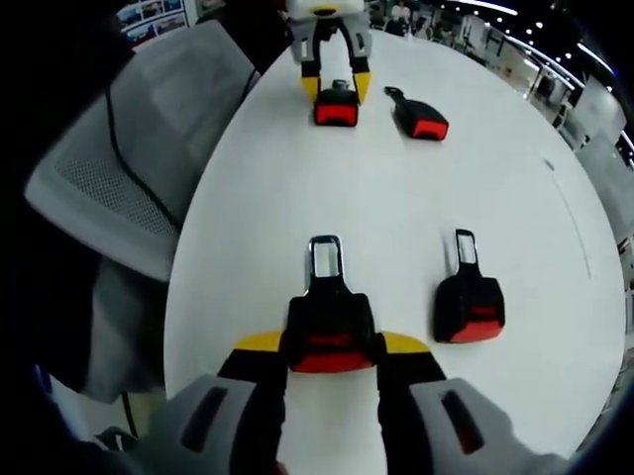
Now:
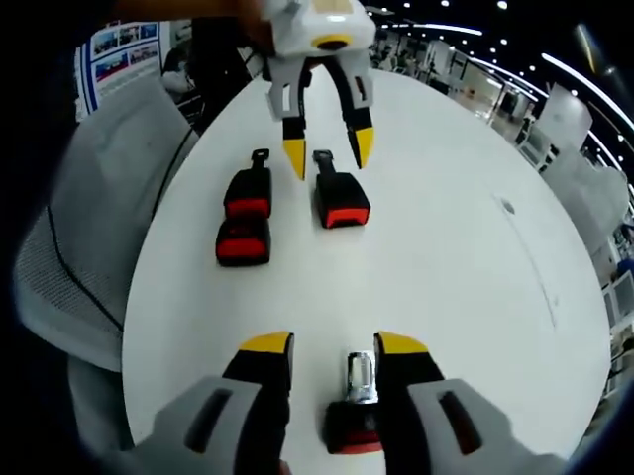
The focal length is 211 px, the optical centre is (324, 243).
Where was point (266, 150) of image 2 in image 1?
[344, 81]
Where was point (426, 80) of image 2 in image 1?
[464, 52]
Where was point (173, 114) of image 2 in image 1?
[239, 55]
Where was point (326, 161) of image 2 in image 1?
[398, 94]
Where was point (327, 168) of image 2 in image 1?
[401, 98]
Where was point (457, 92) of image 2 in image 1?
[494, 68]
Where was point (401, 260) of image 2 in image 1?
[474, 173]
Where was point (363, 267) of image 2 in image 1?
[446, 170]
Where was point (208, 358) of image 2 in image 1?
[303, 237]
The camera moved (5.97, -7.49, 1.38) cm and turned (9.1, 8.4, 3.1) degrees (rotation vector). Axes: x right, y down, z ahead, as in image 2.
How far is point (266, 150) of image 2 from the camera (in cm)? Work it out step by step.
Same point in image 1: (344, 81)
Lens distortion: too large to triangulate
Depth ≈ 29.8 cm
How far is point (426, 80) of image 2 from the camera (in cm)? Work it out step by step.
Same point in image 1: (464, 52)
Lens distortion: too large to triangulate
Depth ≈ 338.6 cm
